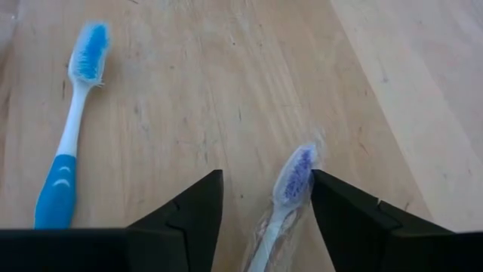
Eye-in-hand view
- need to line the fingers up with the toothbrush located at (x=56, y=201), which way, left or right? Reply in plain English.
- For alignment with the toothbrush located at (x=56, y=201), the direction of travel is left.
